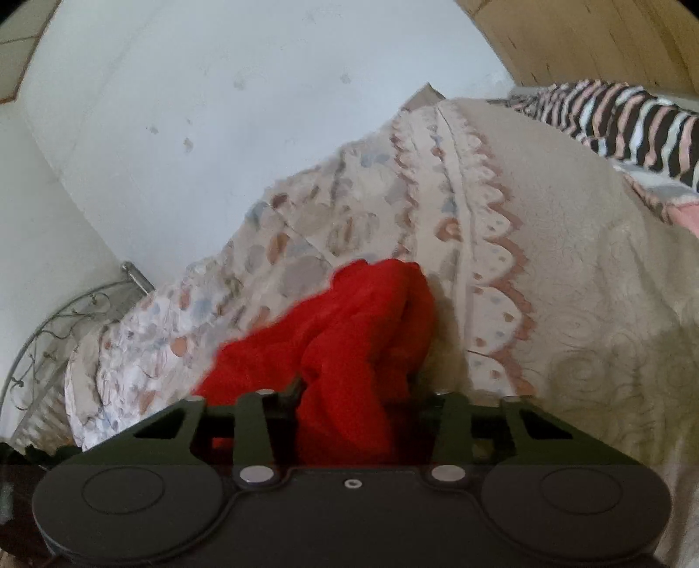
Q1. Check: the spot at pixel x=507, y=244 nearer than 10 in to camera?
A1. yes

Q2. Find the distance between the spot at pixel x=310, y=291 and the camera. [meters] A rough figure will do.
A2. ~0.40 m

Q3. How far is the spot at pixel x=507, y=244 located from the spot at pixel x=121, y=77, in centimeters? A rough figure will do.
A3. ~204 cm

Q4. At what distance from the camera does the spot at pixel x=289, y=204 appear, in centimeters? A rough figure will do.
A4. ~62 cm

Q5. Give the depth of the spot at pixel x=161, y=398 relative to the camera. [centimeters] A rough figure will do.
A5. ~52 cm

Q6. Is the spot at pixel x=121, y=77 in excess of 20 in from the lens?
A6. yes

